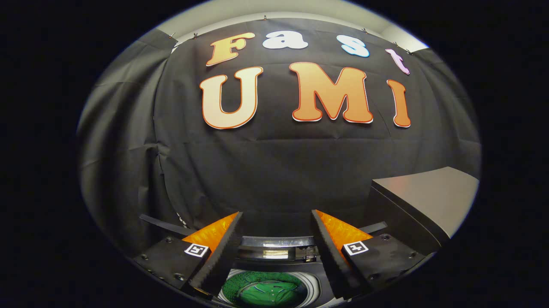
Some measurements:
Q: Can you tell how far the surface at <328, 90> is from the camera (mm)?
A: Somewhere near 513 mm.
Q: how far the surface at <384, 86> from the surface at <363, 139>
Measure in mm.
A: Estimated: 404 mm.
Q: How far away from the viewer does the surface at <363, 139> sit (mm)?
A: I'd say 548 mm.
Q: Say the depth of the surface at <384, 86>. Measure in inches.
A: It's 19.4 in away.
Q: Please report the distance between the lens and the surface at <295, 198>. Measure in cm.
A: The camera is 61.3 cm from the surface at <295, 198>.
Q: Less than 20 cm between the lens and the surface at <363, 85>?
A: nope
